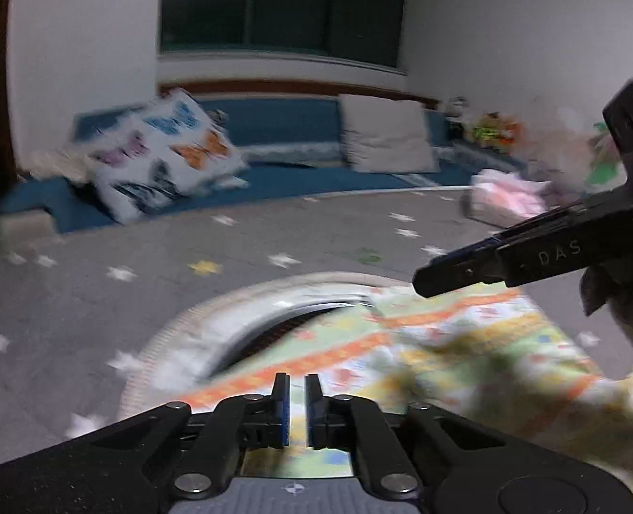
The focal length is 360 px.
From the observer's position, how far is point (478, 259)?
0.575 feet

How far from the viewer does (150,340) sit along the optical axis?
23.7cm

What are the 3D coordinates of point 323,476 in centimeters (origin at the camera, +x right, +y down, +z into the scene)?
(0.5, 11.6, 16.2)

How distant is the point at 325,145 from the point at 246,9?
1303 millimetres

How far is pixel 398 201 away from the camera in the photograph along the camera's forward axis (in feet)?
1.778

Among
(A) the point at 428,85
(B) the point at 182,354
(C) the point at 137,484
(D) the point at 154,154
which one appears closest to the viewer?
(C) the point at 137,484

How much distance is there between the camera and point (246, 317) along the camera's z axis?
27.2 centimetres

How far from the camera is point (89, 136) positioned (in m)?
1.206

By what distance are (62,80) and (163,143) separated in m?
0.741

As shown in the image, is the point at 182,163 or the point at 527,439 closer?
the point at 527,439

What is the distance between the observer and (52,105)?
1.251 meters

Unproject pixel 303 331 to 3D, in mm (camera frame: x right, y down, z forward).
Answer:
(-10, 56, 263)

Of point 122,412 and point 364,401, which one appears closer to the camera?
point 364,401

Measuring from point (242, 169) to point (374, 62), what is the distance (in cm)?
199.8

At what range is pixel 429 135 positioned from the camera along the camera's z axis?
7.188 feet

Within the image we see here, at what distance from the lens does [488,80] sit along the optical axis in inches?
81.88

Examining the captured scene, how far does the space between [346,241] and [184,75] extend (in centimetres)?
206.7

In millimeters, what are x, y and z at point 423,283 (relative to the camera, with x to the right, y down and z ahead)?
(66, 15, 210)

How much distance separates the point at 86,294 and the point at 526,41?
8.582ft

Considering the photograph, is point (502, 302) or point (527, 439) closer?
point (527, 439)

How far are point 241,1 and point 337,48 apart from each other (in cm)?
86.6

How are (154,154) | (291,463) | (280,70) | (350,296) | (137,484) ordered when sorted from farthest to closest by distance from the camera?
(280,70), (154,154), (350,296), (291,463), (137,484)

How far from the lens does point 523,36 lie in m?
1.710
